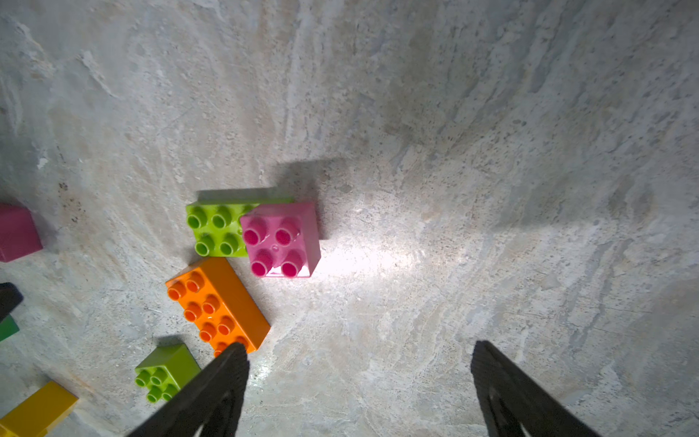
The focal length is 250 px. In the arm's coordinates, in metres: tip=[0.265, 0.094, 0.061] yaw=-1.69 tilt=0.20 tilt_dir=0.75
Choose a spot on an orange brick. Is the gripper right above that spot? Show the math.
Orange brick: pixel (207, 288)
Going straight down, the gripper lands at: (372, 269)
Error right in the picture ~ -0.100 m
Error up in the picture ~ -0.012 m
Picture right, in the arm's axes = (cos(yaw), sin(yaw)) = (cos(-1.69), sin(-1.69)) = (-0.119, -0.993)
Picture up, in the arm's axes = (-sin(yaw), cos(yaw)) = (0.993, -0.119)
Move = error right * picture right + error up * picture up = -0.100 * (-0.119, -0.993) + (-0.012) * (0.993, -0.119) = (0.000, 0.101) m
Goal = tip + move = (0.265, 0.094) + (0.000, 0.101) = (0.265, 0.195) m
Length of the move = sqrt(0.000**2 + 0.101**2) = 0.101 m
Lined up (within 0.02 m)? 0.101 >= 0.02, so no
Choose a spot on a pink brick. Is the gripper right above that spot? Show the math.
Pink brick: pixel (280, 228)
Going straight down, the gripper lands at: (372, 269)
Error right in the picture ~ -0.041 m
Error up in the picture ~ 0.036 m
Picture right, in the arm's axes = (cos(yaw), sin(yaw)) = (cos(-1.69), sin(-1.69)) = (-0.119, -0.993)
Picture up, in the arm's axes = (-sin(yaw), cos(yaw)) = (0.993, -0.119)
Move = error right * picture right + error up * picture up = -0.041 * (-0.119, -0.993) + 0.036 * (0.993, -0.119) = (0.041, 0.036) m
Goal = tip + move = (0.265, 0.094) + (0.041, 0.036) = (0.306, 0.130) m
Length of the move = sqrt(0.041**2 + 0.036**2) = 0.055 m
Lined up (within 0.02 m)? 0.055 >= 0.02, so no
